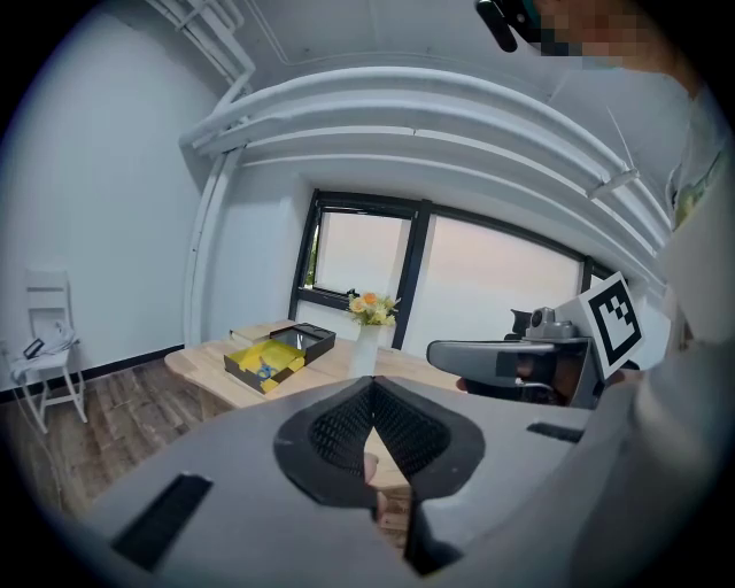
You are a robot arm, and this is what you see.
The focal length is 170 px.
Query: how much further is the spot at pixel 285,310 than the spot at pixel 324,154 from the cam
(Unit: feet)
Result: about 1.0 feet
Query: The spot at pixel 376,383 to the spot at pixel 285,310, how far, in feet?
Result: about 4.8 feet
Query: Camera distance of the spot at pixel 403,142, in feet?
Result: about 3.0 feet
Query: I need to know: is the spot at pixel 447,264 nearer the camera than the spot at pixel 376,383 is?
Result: no
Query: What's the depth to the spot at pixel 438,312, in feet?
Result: about 4.3 feet
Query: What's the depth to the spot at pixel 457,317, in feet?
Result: about 4.2 feet
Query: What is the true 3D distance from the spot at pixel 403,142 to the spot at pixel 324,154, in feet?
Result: about 1.9 feet
